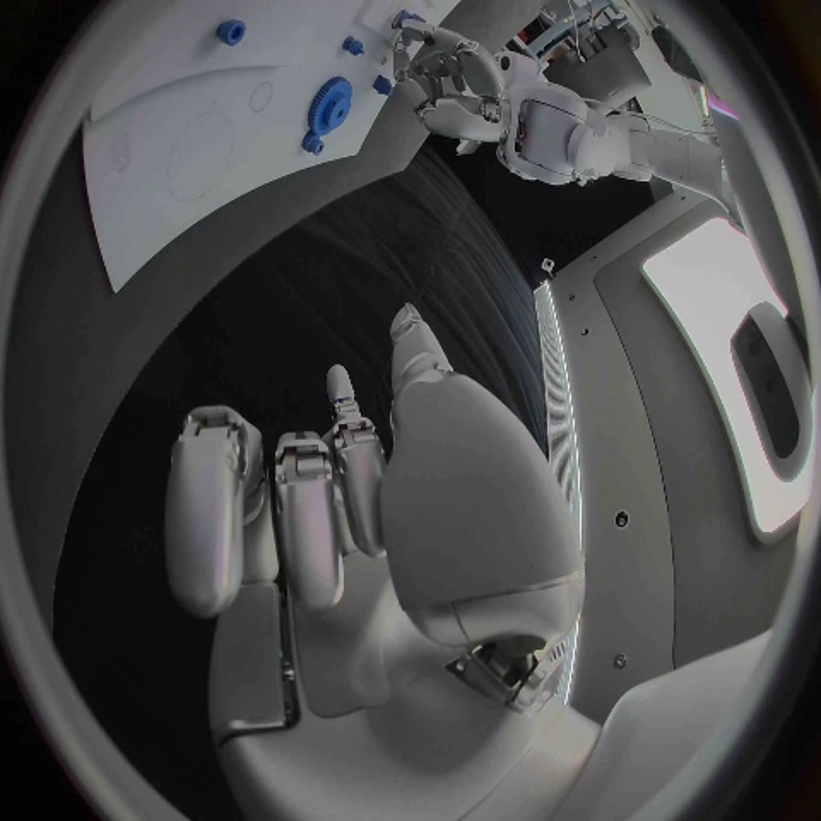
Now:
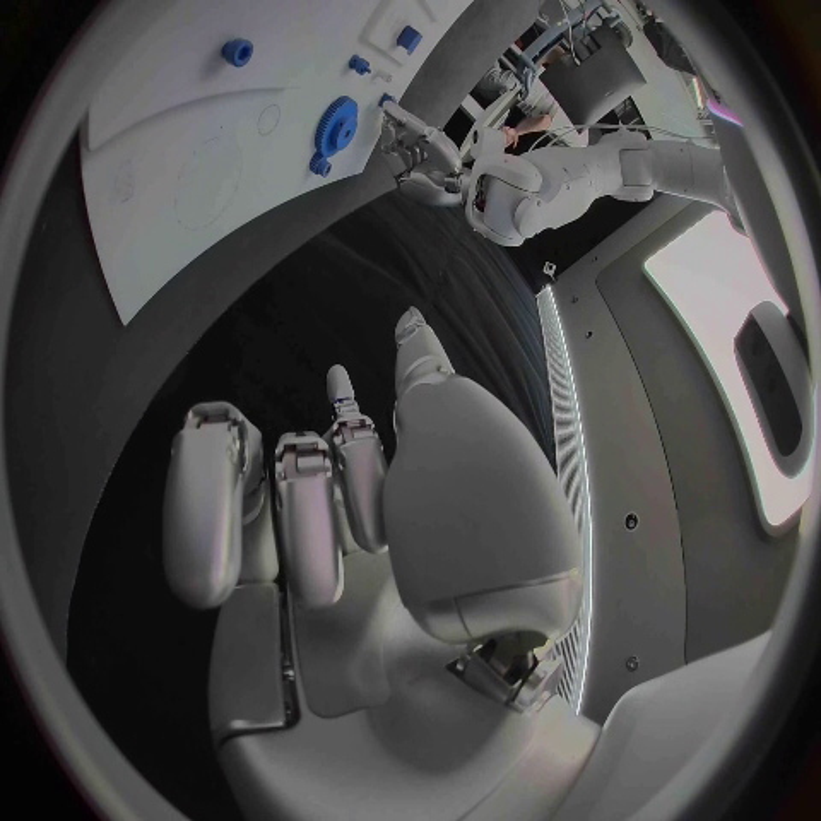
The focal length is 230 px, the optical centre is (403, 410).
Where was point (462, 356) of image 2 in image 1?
[454, 350]
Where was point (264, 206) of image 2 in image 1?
[254, 181]
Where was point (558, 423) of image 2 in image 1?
[551, 420]
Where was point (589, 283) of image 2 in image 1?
[587, 281]
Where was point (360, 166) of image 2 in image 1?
[354, 148]
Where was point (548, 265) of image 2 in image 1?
[546, 262]
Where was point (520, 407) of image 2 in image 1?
[514, 402]
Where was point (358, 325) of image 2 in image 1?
[350, 311]
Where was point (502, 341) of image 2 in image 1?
[497, 334]
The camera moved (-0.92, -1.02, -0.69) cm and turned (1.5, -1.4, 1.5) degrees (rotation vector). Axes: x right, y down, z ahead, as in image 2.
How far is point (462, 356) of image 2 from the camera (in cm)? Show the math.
In image 1: (454, 350)
Lens distortion: too large to triangulate
Estimated depth ≈ 89.7 cm
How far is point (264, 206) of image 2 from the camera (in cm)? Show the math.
In image 1: (254, 181)
Lens distortion: too large to triangulate
Estimated depth ≈ 18.1 cm
